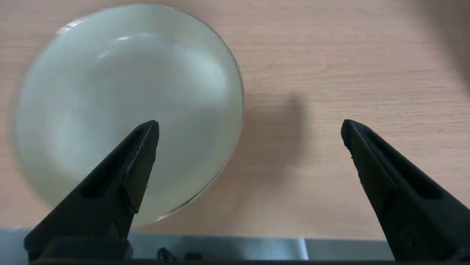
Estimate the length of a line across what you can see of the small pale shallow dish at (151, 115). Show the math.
True size ≈ 16.5 cm
Opposite edges: (20, 89), (239, 133)
Apparent size = √((239 - 20)² + (133 - 89)²) = 223 px
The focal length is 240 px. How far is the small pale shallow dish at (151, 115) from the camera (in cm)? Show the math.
Depth = focal length · true size / apparent size = 240 · 16.5 / 223 = 17.8 cm
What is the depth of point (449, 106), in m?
0.167
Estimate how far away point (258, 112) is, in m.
0.169
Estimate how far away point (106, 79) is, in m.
0.179
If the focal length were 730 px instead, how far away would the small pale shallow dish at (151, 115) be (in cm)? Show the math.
Depth = focal length · true size / apparent size = 730 · 16.5 / 223 = 54.0 cm
